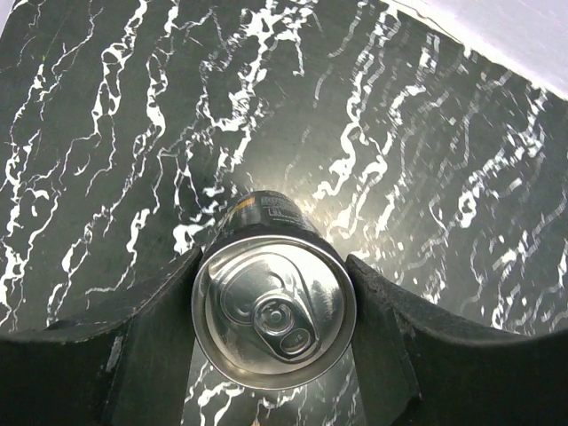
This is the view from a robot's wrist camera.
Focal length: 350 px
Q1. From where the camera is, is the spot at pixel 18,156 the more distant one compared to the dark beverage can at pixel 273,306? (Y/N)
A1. Y

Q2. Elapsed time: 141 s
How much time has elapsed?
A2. 141 seconds

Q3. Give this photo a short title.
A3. Can Between Gripper Fingers

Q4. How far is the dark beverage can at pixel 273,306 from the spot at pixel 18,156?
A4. 39.4 centimeters

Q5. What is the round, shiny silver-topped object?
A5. It is a drink can with a pull tab, seen from above.

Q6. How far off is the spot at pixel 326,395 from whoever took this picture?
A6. 42.9 centimeters

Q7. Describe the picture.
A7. A dark can with a silver top is between two black gripper fingers, above a dark surface with white marble-like veins.

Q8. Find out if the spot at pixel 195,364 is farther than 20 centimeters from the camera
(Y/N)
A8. Y

